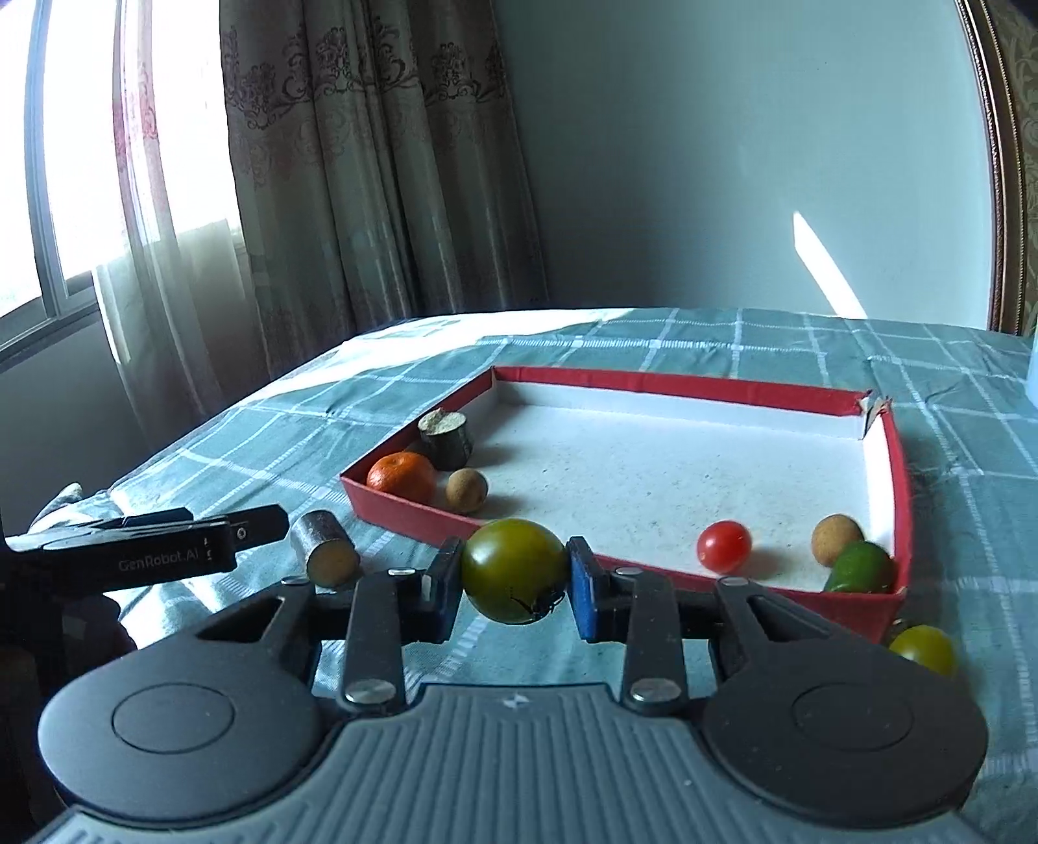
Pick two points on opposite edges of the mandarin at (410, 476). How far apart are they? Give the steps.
Real span ≈ 4.1 cm
Endpoints: (373, 464), (436, 484)
Span in pixels = √((436 − 373)² + (484 − 464)²) = 66 px
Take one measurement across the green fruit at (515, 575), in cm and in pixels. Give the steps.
Real span ≈ 2.7 cm
Endpoints: (515, 519), (515, 624)
Span in pixels = 624 − 519 = 105 px
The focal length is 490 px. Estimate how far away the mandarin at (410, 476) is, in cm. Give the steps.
Distance from the camera = focal length × real span ÷ span in pixels = 490 × 4.1 ÷ 66 = 30.4 cm
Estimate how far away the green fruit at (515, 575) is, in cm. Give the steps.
Distance from the camera = focal length × real span ÷ span in pixels = 490 × 2.7 ÷ 105 = 12.6 cm
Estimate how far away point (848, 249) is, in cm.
81.5
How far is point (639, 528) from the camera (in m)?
0.259
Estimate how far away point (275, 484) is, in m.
0.370
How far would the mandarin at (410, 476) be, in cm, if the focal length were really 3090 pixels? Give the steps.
Distance from the camera = focal length × real span ÷ span in pixels = 3090 × 4.1 ÷ 66 = 192.0 cm
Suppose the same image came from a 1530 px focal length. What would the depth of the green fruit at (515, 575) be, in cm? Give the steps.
Distance from the camera = focal length × real span ÷ span in pixels = 1530 × 2.7 ÷ 105 = 39.3 cm
